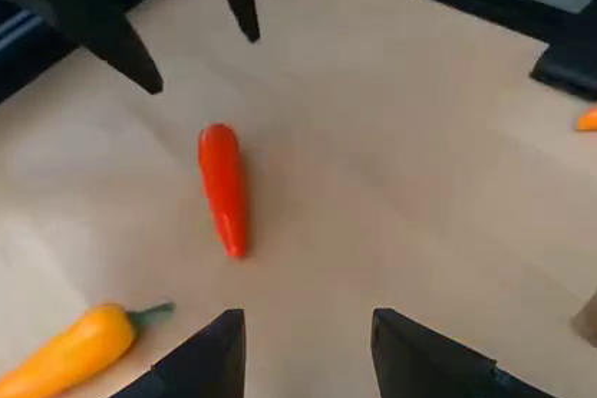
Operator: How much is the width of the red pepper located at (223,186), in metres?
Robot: 0.014 m
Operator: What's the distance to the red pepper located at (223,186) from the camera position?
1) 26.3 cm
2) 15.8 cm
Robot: 2) 15.8 cm
